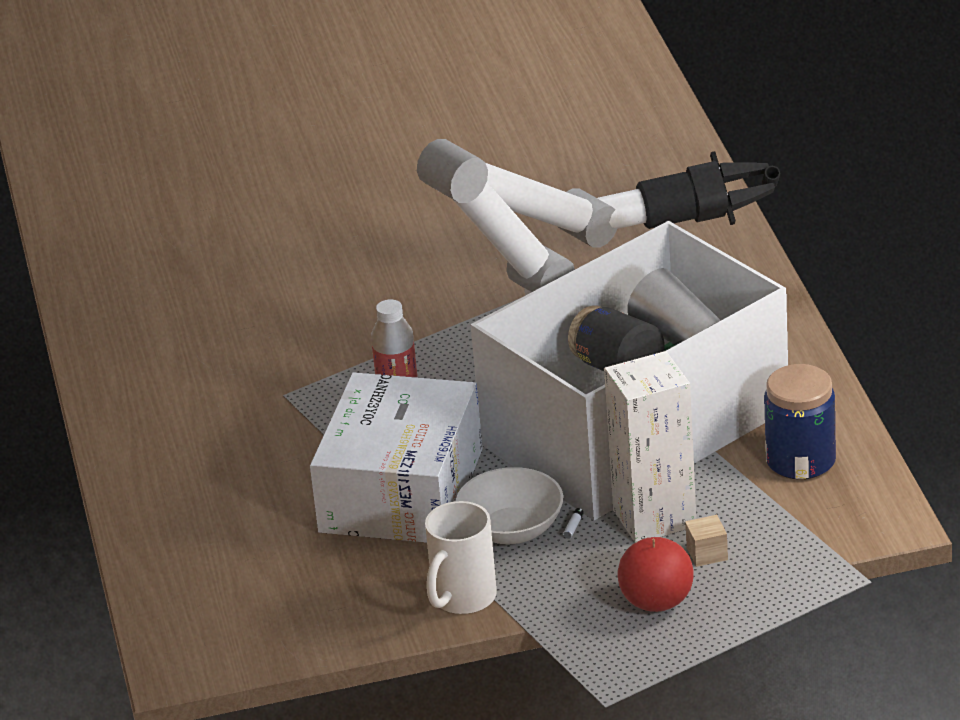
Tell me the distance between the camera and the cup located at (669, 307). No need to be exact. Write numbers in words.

Three hundred ninety-five centimetres

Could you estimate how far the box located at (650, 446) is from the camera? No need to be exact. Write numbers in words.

Three hundred seventy-nine centimetres

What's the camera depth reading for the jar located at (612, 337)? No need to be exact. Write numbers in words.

Three hundred ninety-four centimetres

